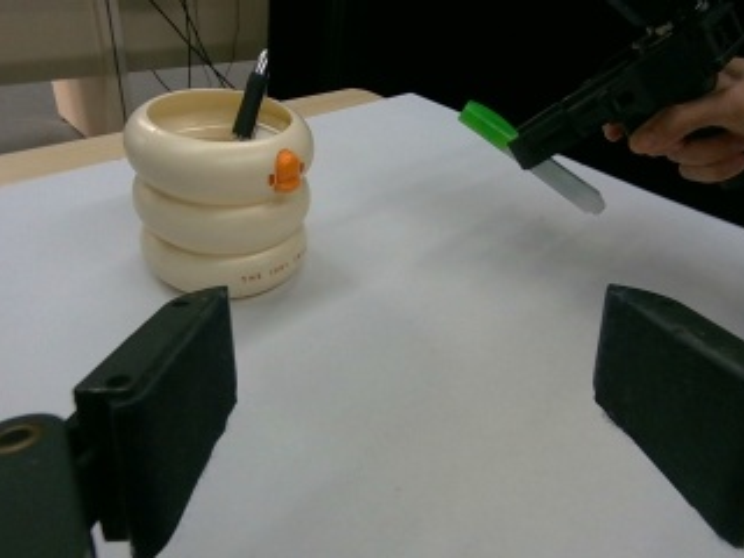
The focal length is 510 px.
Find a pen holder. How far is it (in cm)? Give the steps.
Position in the image: (219, 198)
Edge pixels: (133, 194), (310, 194)
Apparent size = 310 − 133 = 177 px
Physical size ≈ 9.7 cm
Distance = focal length × physical size / apparent size = 510 × 9.7 / 177 = 27.9 cm
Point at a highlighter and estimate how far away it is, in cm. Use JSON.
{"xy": [489, 126], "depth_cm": 34.7}
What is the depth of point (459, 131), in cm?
59.0
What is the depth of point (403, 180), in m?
0.472
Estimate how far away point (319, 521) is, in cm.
20.7
